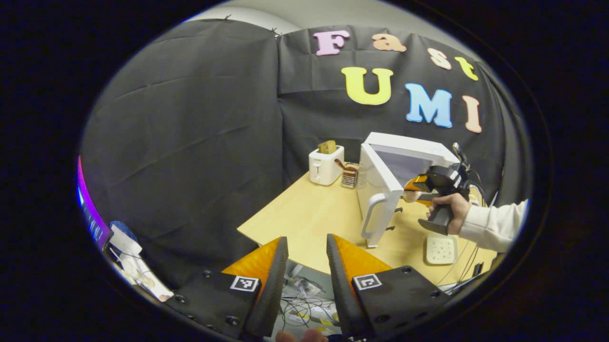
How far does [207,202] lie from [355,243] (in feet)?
2.392

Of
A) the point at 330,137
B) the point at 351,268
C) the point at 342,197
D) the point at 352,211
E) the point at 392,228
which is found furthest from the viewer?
the point at 330,137

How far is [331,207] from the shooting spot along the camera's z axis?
61.2 cm

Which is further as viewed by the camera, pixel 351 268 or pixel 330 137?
pixel 330 137

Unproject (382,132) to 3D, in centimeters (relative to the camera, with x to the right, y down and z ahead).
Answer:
(53.4, -32.3, 91.1)

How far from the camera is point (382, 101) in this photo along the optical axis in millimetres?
809

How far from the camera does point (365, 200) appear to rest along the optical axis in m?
0.511

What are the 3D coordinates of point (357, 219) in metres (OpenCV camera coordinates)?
(0.201, 0.201, 0.534)

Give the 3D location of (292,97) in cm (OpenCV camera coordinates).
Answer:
(-9.2, -65.4, 101.5)

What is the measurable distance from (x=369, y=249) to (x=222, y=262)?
3.073ft

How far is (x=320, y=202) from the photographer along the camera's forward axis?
65.2cm

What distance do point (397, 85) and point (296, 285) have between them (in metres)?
1.660

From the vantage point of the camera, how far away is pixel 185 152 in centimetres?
53.1

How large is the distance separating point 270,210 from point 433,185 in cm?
60.6

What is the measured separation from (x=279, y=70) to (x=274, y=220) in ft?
3.836

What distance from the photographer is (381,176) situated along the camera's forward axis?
0.342 meters

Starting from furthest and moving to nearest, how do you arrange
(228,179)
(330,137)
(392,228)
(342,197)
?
1. (330,137)
2. (228,179)
3. (342,197)
4. (392,228)

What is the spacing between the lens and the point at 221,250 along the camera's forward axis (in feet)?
2.466

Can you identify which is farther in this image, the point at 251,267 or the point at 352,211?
the point at 352,211

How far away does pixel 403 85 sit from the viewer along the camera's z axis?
2.243ft

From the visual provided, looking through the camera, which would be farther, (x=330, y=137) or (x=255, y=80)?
(x=330, y=137)

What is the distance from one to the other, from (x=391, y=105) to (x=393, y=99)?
5.4 centimetres

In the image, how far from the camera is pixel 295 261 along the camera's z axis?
0.382 m
